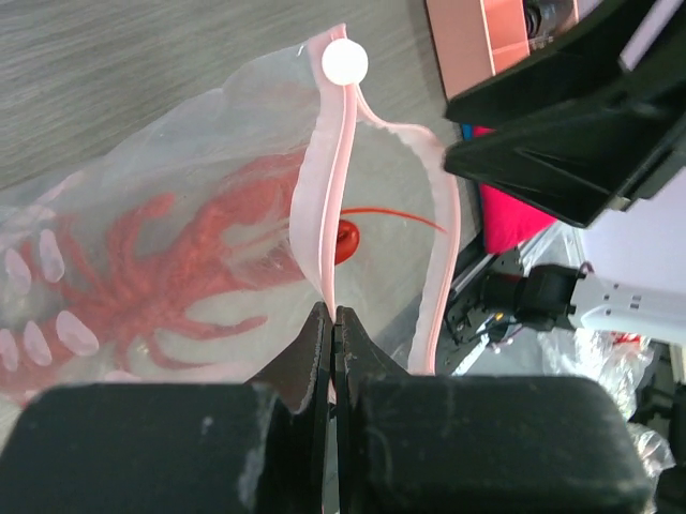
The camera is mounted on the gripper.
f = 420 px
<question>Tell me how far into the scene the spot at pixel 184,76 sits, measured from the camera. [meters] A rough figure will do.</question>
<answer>0.36</answer>
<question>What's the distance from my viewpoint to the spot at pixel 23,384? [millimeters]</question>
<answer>305</answer>
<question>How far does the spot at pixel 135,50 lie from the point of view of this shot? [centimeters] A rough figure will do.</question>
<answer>34</answer>
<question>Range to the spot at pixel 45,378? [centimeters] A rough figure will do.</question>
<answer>31</answer>
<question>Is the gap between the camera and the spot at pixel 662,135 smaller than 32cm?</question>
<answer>Yes.</answer>
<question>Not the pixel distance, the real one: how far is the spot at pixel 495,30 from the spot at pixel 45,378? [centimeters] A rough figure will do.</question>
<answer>62</answer>
